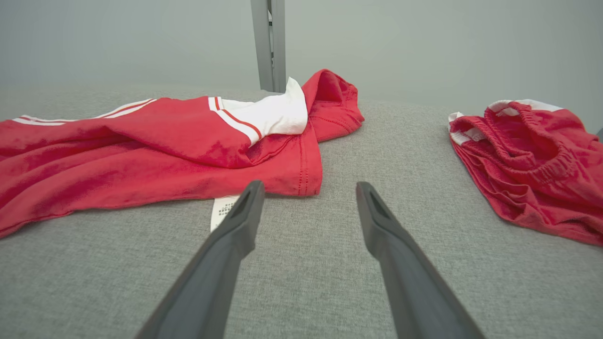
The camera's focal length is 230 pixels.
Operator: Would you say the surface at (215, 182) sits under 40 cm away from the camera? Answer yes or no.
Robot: yes
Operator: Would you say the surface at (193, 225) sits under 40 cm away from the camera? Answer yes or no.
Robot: yes
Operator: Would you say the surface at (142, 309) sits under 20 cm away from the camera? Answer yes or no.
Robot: yes
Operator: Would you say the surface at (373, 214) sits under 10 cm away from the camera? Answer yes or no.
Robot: yes
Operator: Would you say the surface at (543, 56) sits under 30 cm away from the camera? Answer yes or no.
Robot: no
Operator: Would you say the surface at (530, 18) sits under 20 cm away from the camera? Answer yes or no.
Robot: no
